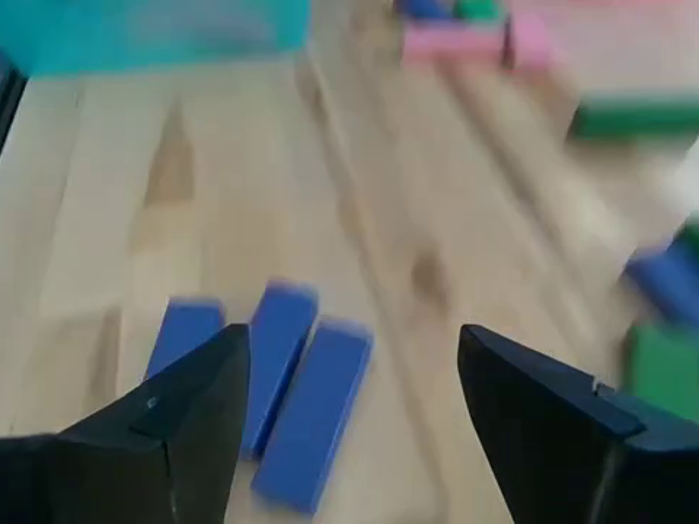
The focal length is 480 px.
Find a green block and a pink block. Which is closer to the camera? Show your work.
Green block: pixel (666, 380), depth ≈ 18.4 cm
Pink block: pixel (446, 41), depth ≈ 35.1 cm
Comparison: 18.4 < 35.1
Closer: green block
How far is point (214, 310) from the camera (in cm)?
21.7
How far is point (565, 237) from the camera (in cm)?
24.7
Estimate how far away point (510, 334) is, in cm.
21.6
